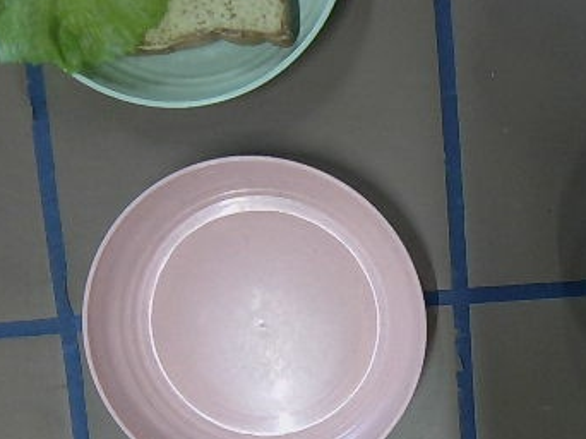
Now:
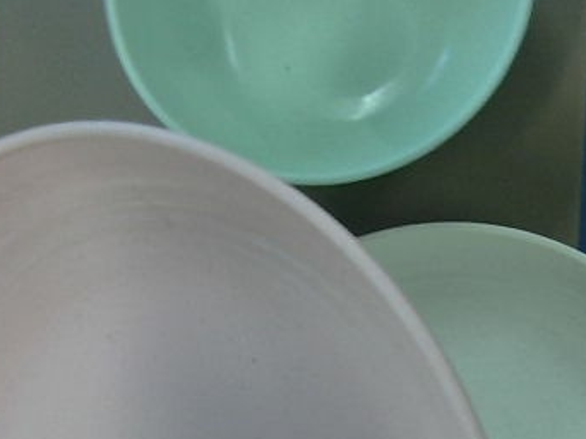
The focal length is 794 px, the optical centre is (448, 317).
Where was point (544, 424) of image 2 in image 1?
out of view
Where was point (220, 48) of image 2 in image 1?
out of view
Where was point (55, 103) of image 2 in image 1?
[498, 29]
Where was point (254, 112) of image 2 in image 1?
out of view
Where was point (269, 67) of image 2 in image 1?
out of view
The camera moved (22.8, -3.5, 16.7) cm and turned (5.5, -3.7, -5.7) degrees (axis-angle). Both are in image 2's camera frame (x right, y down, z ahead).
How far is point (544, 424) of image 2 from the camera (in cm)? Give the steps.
Same point in image 1: out of view, so can't triangulate
Estimated depth ≈ 29.6 cm
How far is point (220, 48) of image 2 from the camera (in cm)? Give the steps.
Same point in image 1: out of view, so can't triangulate
Estimated depth ≈ 29.2 cm
